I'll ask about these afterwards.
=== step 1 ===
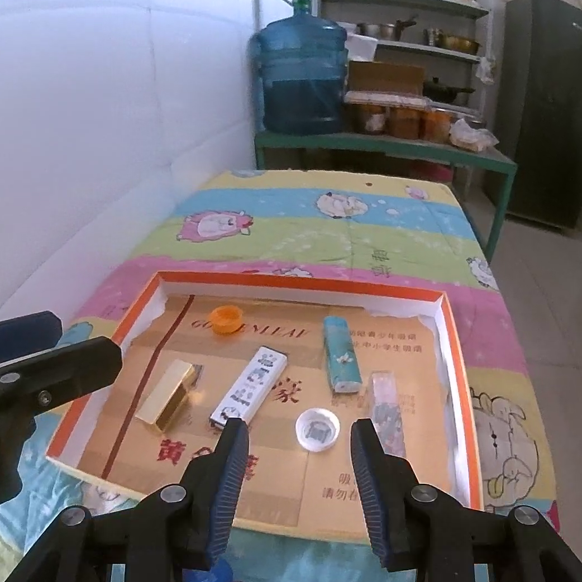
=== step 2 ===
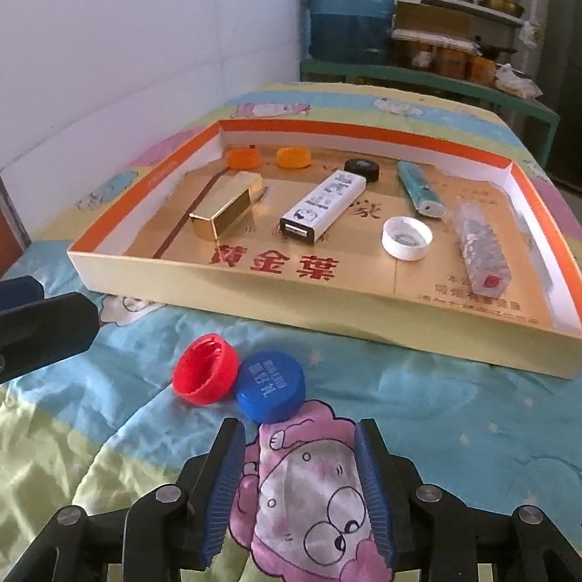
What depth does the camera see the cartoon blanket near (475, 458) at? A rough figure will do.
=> 126 mm.
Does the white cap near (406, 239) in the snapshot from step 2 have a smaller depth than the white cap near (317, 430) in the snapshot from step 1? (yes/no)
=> Yes.
